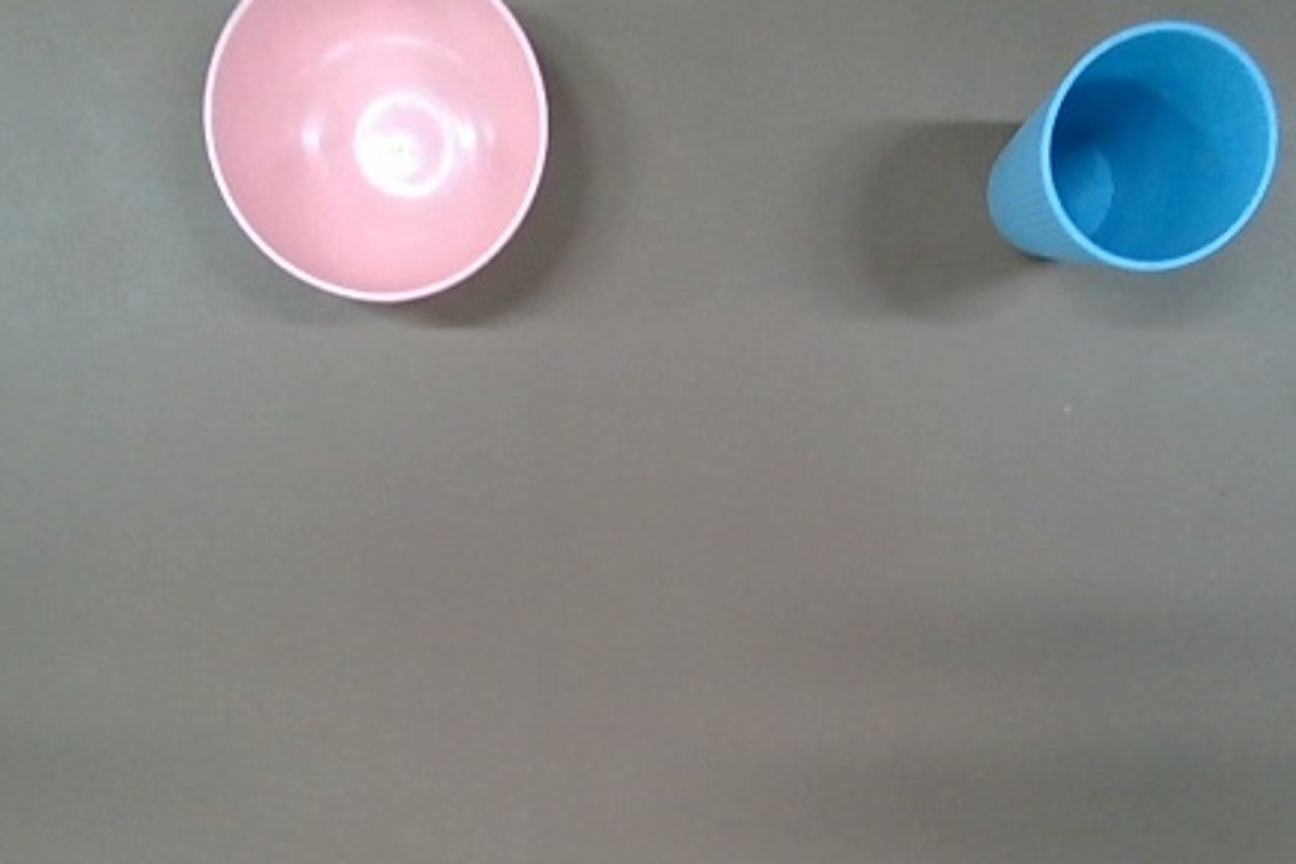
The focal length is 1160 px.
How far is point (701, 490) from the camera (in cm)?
52.9
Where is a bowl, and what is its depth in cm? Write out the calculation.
Pixel: (373, 93)
Endpoints: (218, 40), (533, 198)
Size in pixels = √((533 − 218)² + (198 − 40)²) = 352 px
True size ≈ 13.6 cm
Distance from the camera = focal length × true size ÷ size in pixels = 1160 × 13.6 ÷ 352 = 44.8 cm
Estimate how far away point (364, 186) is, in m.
0.496
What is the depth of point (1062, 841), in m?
0.559
